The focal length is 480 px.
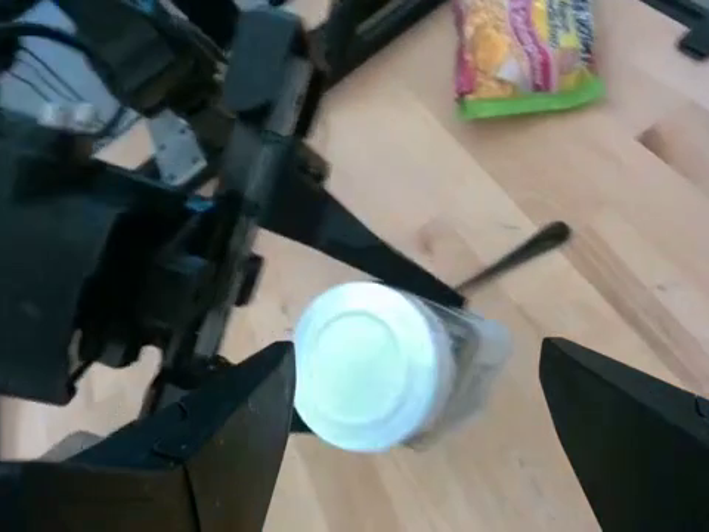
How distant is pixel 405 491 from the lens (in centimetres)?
30.6

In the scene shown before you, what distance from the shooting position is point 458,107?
41.3 cm

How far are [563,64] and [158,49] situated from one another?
323 mm

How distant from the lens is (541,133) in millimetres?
369

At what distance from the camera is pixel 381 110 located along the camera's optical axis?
44.9 cm

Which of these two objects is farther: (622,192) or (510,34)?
(510,34)

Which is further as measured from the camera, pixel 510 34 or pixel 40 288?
pixel 510 34

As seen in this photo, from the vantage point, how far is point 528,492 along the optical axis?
277mm

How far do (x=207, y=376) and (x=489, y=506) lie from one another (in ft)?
0.67

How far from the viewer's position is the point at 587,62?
1.144 feet

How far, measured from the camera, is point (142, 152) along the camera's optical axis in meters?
0.56

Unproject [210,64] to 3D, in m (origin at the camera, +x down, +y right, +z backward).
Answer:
(-0.186, -0.132, -0.445)

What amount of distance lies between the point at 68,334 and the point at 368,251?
0.280 feet

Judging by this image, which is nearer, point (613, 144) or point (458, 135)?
point (613, 144)

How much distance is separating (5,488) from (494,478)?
0.30 meters

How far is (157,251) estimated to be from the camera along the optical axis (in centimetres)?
15.0

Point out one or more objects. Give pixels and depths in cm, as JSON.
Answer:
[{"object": "white lid", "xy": [367, 362], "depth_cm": 12.4}]

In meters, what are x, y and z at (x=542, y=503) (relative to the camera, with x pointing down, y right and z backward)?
(0.138, 0.110, -0.272)
